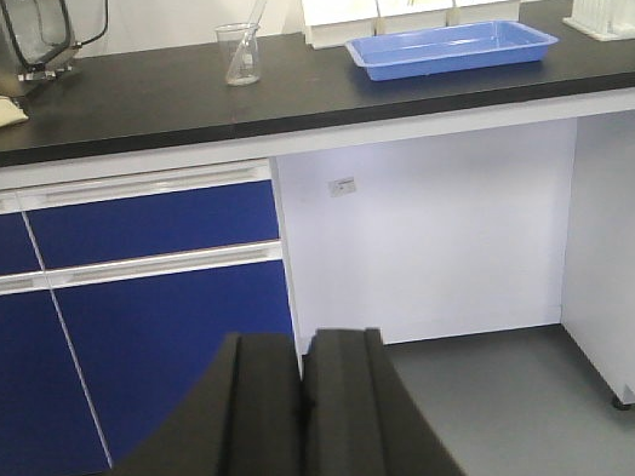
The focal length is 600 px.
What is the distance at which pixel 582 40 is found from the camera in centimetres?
107.5

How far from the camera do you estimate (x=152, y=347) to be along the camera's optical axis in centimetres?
104.6

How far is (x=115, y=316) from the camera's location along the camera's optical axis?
39.88 inches

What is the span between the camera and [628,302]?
120.8 centimetres

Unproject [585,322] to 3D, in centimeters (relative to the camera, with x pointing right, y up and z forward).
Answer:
(61.3, -19.4, 139.9)

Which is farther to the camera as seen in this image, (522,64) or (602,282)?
(602,282)

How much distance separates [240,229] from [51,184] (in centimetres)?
29.5

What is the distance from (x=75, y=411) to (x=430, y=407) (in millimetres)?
749

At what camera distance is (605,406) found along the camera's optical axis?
1.318 meters

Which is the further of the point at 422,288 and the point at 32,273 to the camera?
the point at 422,288

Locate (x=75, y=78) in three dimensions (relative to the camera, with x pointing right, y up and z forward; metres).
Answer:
(-0.518, 0.343, 1.264)

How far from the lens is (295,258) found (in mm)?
1398

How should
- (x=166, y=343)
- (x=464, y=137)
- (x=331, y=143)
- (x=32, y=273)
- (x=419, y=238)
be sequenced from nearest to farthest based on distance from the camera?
1. (x=331, y=143)
2. (x=32, y=273)
3. (x=166, y=343)
4. (x=464, y=137)
5. (x=419, y=238)

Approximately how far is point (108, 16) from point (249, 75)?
60.5 centimetres

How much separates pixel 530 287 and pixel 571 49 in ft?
2.109

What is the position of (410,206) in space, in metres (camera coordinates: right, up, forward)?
(0.211, 0.071, 1.361)

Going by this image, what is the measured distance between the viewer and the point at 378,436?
0.271 feet

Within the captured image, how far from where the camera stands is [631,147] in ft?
3.632

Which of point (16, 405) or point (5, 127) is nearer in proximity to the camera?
point (5, 127)

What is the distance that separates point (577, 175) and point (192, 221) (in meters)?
0.867

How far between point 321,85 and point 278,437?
3.136 feet

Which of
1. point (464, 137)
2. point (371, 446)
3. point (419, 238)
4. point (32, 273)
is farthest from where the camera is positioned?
point (419, 238)

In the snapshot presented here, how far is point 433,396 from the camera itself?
4.540 ft
